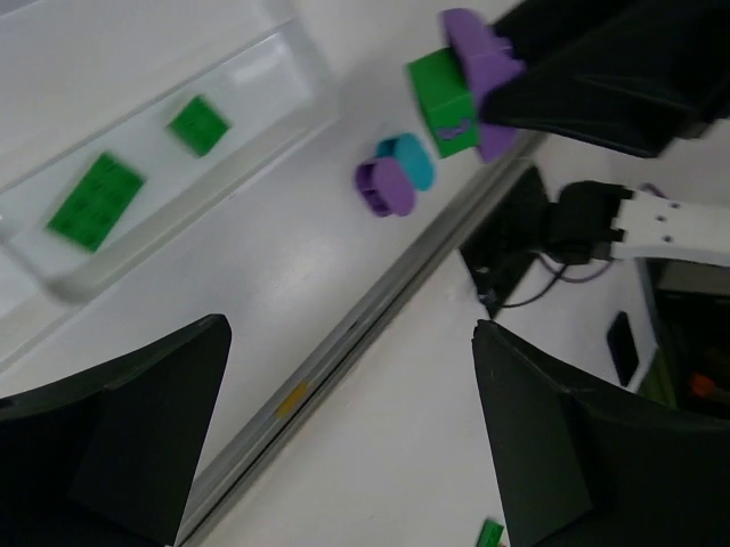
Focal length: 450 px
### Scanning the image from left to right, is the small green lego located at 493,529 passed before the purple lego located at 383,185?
No.

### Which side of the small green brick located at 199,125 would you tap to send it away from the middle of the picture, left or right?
Right.

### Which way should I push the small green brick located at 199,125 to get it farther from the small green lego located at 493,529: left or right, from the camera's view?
Left.

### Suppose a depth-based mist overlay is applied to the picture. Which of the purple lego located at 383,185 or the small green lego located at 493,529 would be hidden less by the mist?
The purple lego.

